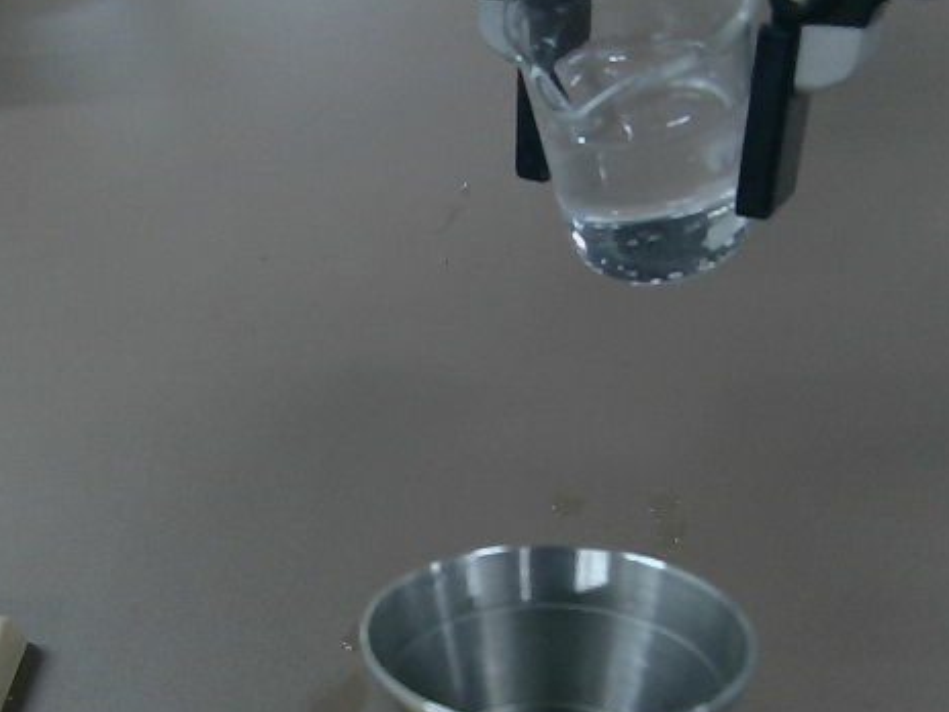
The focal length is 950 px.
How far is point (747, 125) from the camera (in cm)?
18.2
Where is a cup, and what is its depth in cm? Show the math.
Location: (626, 37)
Endpoints: (534, 115), (745, 115)
Apparent size = 745 - 534 = 211 px
Physical size ≈ 4.0 cm
Depth = focal length * physical size / apparent size = 950 * 4.0 / 211 = 18.0 cm
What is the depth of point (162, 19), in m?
0.71
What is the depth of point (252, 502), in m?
0.37
